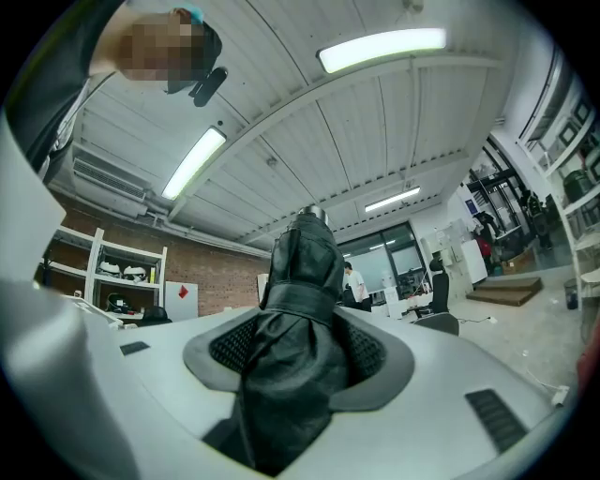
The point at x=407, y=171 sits 213.7cm from the camera.
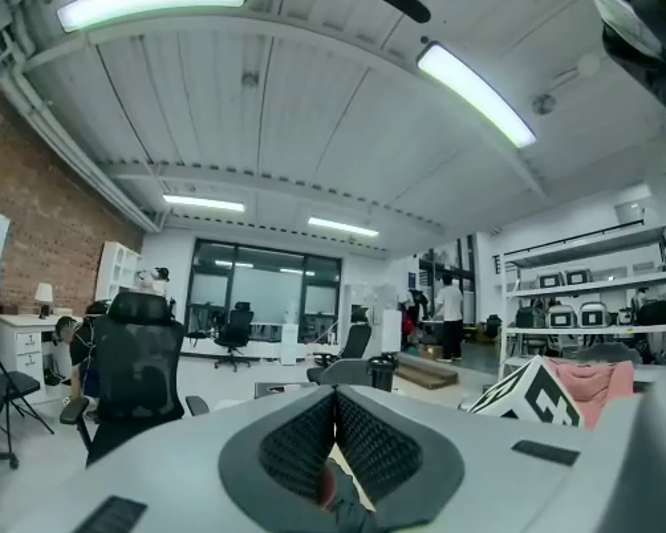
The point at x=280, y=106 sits 162.3cm from the camera.
